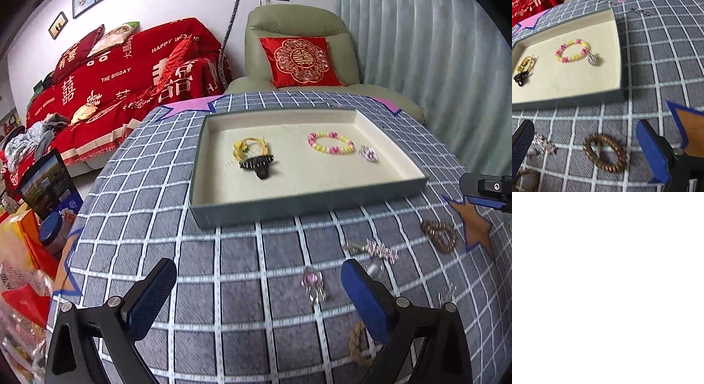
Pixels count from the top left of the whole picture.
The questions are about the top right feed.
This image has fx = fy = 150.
A string stretched from the point at 694,129 to the point at 637,56 would measure 5.7 inches.
Straight-line distance, the point at 619,3 to the point at 643,186: 15.8 inches.
Looking through the camera, the point at 637,56 is about 9.2 inches away.
The distance from the camera to the point at 694,129 comes out to 6.2 inches.
Checking the point at 619,3 against the point at 643,186, the farther from the camera turns out to be the point at 619,3.
The distance between the lens and the point at 569,118 is 8.2 inches.
